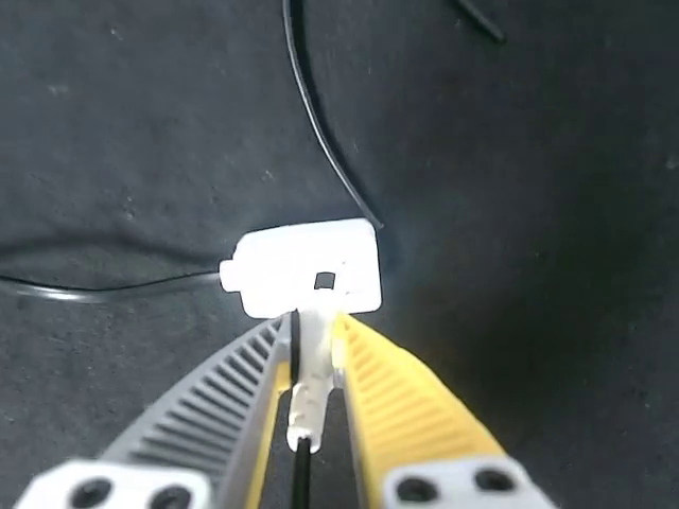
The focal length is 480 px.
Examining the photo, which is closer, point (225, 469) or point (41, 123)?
point (225, 469)

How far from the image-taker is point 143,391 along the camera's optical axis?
0.691 ft

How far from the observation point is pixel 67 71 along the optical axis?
0.507ft

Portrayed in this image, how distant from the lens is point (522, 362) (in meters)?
0.201

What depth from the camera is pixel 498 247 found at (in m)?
0.179

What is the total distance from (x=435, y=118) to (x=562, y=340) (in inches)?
4.21

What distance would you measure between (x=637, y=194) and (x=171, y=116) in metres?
0.163

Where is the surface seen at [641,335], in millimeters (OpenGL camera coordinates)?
(127, -35, -195)

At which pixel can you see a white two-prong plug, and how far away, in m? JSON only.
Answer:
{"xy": [311, 376], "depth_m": 0.132}

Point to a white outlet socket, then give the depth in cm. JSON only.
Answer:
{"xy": [307, 271], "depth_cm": 16.6}

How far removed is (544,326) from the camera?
19.4 centimetres

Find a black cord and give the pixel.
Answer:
(314,117)

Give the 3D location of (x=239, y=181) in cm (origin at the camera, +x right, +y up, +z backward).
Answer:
(-3.1, 2.4, -17.0)

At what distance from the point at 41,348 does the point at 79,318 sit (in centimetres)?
2.4

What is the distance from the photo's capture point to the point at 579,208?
6.79 inches

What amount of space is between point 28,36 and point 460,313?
178 millimetres

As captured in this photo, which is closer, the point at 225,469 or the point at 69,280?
the point at 225,469

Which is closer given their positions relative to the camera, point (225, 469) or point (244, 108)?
point (225, 469)

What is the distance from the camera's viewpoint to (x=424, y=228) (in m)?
0.176

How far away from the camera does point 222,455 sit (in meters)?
0.080
